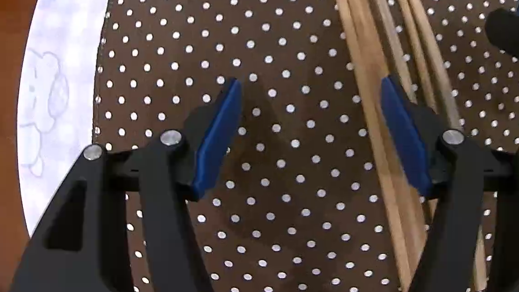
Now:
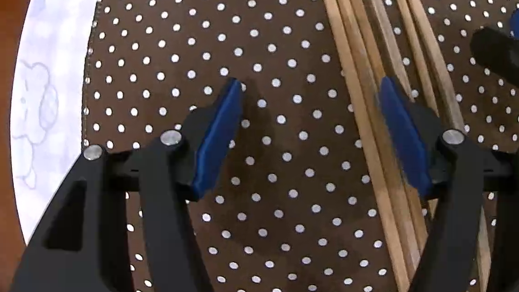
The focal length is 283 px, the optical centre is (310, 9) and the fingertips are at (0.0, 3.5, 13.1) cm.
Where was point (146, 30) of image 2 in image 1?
[160, 22]
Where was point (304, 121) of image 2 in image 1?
[312, 110]
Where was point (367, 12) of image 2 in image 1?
[372, 11]
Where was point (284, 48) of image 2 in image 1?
[294, 42]
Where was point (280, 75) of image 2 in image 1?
[290, 66]
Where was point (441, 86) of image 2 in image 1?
[439, 83]
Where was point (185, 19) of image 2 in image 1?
[199, 12]
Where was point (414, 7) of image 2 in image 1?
[415, 8]
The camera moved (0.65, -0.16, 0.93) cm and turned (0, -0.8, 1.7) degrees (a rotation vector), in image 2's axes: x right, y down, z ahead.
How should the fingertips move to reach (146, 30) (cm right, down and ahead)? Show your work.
Same point in image 1: (160, 22)
Lens distortion: too large to triangulate
Depth by eye ≈ 12.9 cm
Right of the camera ≈ -8.5 cm
Down from the camera ≈ 1.1 cm
From the fingertips = (right, down, depth) - fingertips = (-8.5, 1.1, 12.9) - (0.0, 3.5, 13.1) = (-8.5, -2.4, -0.2) cm
Between the fingers? no
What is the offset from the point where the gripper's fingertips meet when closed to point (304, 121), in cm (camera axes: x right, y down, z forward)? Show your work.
Same point in image 1: (312, 110)
Lens distortion: small
Without the rotation = (312, 110) rotated by (0, 0.8, -1.7) degrees = (319, 110)
Shift in x = 319 - 304 = 15 px
Pixels from centre = 319 - 310 = 9 px
Depth = (focal length · move right - pixels from centre · move ahead) / shift = (283 · 0.65 - 9 · 0.93) / 15 = (183.95 - 8.37) / 15 = 175.58 / 15 = 11.7 cm
Right of the camera ≈ -0.2 cm
Down from the camera ≈ 4.9 cm
From the fingertips = (right, down, depth) - fingertips = (-0.2, 4.9, 11.7) - (0.0, 3.5, 13.1) = (-0.2, 1.4, -1.4) cm
Between the fingers? maybe
